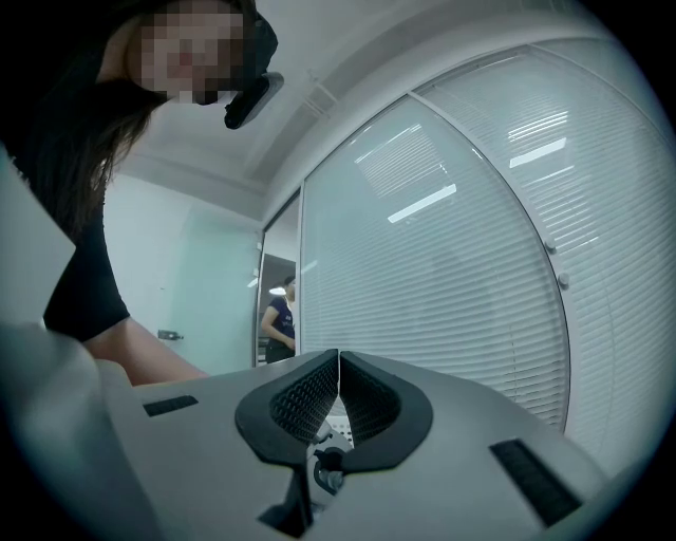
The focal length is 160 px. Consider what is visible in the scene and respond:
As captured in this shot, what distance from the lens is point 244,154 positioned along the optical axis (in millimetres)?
1804

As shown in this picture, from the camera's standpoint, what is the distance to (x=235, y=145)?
163.9 centimetres

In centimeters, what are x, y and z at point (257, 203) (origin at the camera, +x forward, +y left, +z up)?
(204.1, 116.4, 96.5)

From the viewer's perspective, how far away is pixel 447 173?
1.544 feet

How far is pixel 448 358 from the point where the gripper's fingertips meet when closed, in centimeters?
46.9

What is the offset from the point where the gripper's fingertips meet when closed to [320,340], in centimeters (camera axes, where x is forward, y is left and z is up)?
(65.1, 8.3, -29.8)

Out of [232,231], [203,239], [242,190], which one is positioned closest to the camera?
[203,239]

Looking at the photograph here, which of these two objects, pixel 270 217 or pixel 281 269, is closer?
pixel 270 217

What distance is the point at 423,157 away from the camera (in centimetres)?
55.1

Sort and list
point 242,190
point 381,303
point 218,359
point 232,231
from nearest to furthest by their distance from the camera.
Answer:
1. point 381,303
2. point 218,359
3. point 232,231
4. point 242,190

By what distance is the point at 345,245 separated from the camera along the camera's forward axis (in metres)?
0.773

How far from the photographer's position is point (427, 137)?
54.6 centimetres

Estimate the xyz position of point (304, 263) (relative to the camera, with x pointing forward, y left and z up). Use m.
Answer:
(0.990, 0.213, 0.045)

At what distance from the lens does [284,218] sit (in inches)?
69.31

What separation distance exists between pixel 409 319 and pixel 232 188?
2525mm

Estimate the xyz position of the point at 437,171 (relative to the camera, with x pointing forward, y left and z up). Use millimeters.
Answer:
(499, -382, 382)

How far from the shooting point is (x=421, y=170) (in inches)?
21.60

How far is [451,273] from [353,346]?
458 mm

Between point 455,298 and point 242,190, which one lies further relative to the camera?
point 242,190

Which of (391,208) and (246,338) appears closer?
(391,208)

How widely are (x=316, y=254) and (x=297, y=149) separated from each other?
167.8cm

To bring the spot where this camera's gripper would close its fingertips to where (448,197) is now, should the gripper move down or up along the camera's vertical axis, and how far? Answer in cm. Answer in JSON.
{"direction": "up", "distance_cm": 30.9}

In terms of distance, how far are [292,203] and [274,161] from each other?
1.110 m

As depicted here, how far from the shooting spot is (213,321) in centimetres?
125.0

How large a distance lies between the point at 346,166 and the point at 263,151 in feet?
5.118

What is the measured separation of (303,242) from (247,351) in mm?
1263

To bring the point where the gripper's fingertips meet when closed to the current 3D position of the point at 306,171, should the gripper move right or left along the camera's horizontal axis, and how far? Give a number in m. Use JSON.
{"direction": "left", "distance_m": 0.270}
